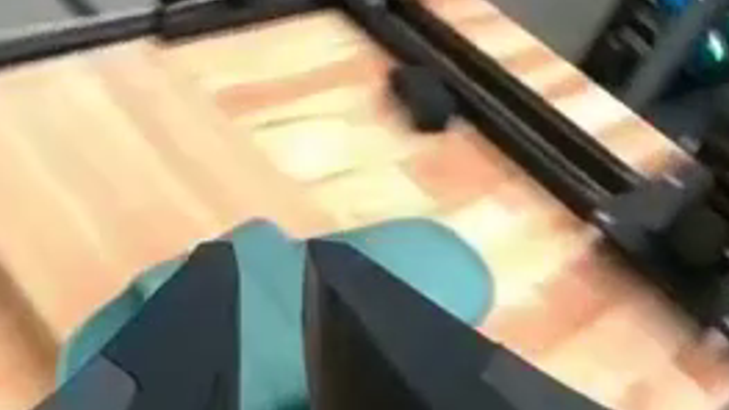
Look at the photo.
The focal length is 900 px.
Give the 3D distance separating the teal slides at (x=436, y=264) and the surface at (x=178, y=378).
Around 45.6 cm

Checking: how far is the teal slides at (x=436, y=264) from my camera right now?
Around 52.1 cm

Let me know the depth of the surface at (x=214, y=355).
Around 7.4 cm

